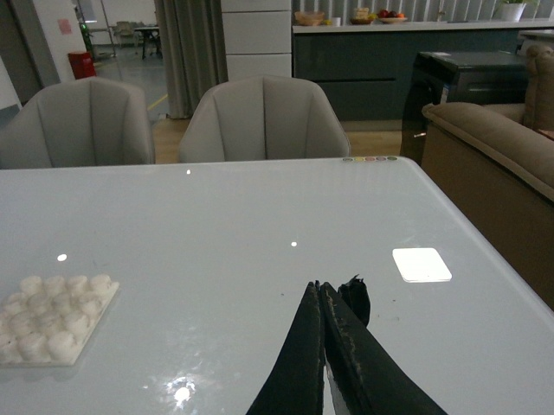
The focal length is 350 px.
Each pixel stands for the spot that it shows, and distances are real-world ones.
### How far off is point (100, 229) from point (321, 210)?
Measured in 3D, the distance from point (321, 210) to point (100, 229) is 41.9 centimetres.

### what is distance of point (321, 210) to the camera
In this image, the depth of point (321, 210) is roughly 68.4 centimetres.

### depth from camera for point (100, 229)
The range from the camera to point (100, 229) is 63.5 centimetres.

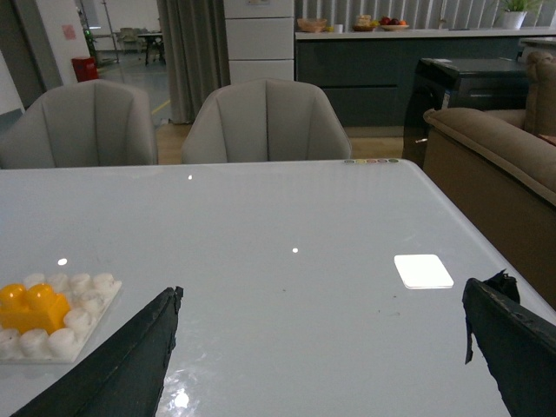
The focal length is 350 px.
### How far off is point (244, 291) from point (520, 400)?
Measured in 3D, the distance from point (520, 400) to point (244, 291) is 42.6 centimetres.

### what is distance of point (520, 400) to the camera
In this image, the depth of point (520, 400) is roughly 8.0 centimetres.

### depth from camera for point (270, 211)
The range from the camera to point (270, 211) is 69.0 centimetres.

